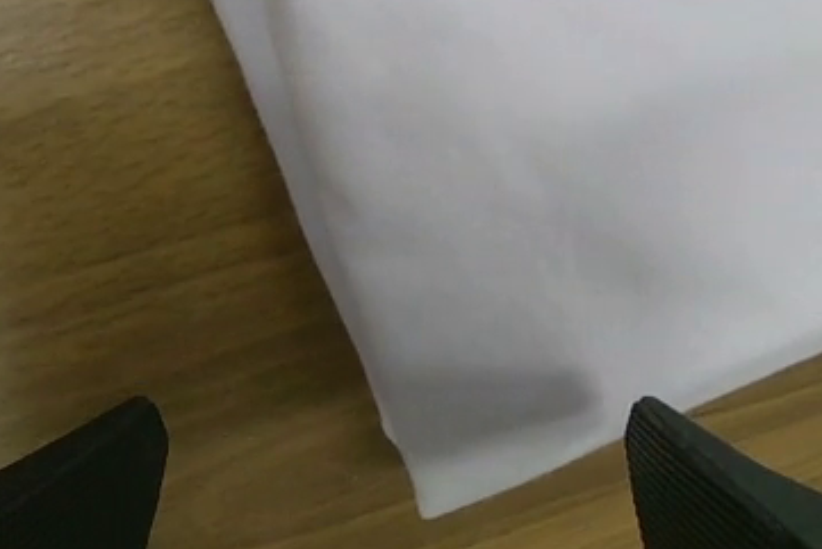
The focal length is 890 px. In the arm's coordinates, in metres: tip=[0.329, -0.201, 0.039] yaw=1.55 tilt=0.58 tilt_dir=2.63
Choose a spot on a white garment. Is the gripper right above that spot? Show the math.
White garment: pixel (656, 55)
Where the gripper would land: (383, 406)
Gap right in the image ≈ 0.041 m
Gap up in the image ≈ 0.058 m
Image right, in the arm's axes = (cos(yaw), sin(yaw)) = (cos(1.55), sin(1.55)) = (0.021, 1.000)
Image up, in the arm's axes = (-sin(yaw), cos(yaw)) = (-1.000, 0.021)
Move = gap right × image right + gap up × image up = 0.041 × (0.021, 1.000) + 0.058 × (-1.000, 0.021) = (-0.057, 0.042) m
Target = tip + move = (0.329, -0.201) + (-0.057, 0.042) = (0.272, -0.159) m
Distance to move = √((-0.057)² + 0.042²) = 0.071 m
Lined up (within 0.02 m)? 0.071 ≥ 0.02, so no
